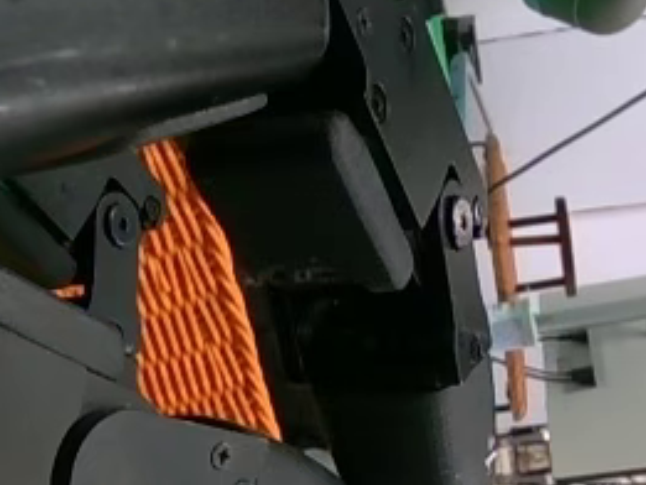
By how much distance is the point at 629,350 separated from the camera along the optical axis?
56.64 inches

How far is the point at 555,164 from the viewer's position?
6.492 ft

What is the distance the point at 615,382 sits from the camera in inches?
54.65

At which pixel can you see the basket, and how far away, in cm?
(214, 362), 45.2 cm

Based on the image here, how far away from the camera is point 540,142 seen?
201.3 centimetres
